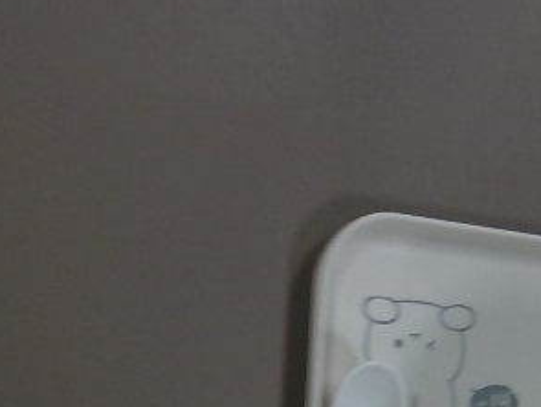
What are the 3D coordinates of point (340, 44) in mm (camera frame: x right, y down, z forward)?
(30, -68, 379)

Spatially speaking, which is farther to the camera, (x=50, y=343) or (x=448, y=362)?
(x=448, y=362)

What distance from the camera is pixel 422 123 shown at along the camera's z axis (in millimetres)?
396

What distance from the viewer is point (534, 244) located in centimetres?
41.3

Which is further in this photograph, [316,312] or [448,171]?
[448,171]

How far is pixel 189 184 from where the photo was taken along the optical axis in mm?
341

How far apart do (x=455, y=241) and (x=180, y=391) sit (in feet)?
0.482

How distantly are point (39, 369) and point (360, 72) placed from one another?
187 mm

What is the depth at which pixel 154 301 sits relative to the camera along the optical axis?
33.0 cm

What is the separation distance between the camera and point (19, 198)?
1.015 ft

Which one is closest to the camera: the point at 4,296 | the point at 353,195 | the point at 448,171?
the point at 4,296

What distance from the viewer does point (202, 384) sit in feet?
1.103

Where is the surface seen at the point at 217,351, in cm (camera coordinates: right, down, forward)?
(-2.1, 6.0, 34.0)

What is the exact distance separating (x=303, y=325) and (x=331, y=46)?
0.120 meters

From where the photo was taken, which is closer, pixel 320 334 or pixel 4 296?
pixel 4 296

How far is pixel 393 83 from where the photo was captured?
0.390m

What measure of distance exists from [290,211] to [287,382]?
7.1 cm

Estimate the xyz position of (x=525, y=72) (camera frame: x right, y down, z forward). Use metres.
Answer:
(0.121, -0.062, 0.425)

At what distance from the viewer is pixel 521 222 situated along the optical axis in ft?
1.369

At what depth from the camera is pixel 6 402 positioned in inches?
11.84

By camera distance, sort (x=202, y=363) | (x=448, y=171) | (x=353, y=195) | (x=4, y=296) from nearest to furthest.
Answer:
(x=4, y=296) → (x=202, y=363) → (x=353, y=195) → (x=448, y=171)

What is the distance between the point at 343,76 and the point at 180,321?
0.129 metres
